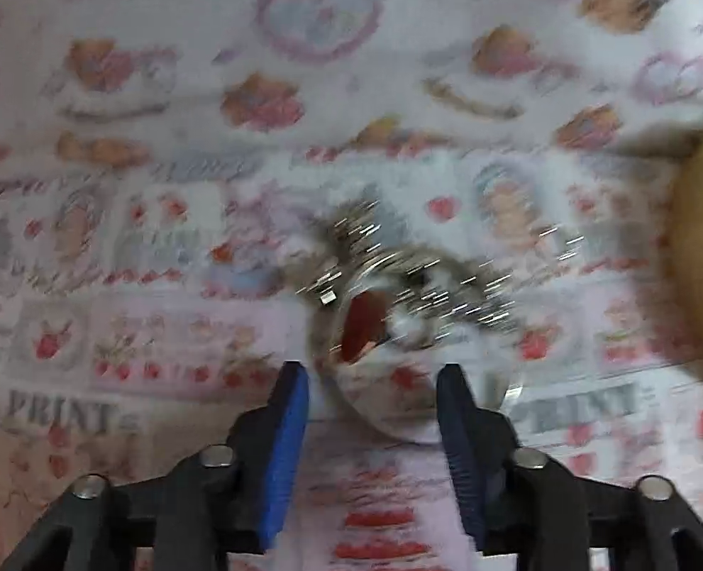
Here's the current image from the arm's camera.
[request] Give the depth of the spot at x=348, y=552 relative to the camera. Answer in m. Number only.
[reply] 0.11
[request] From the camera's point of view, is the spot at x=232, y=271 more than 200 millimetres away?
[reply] No
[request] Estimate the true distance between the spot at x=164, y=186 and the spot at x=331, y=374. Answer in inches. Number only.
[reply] 4
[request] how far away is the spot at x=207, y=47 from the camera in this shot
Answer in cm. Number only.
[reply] 11
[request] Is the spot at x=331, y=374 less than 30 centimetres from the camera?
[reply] Yes
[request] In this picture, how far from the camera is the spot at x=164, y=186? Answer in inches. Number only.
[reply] 6
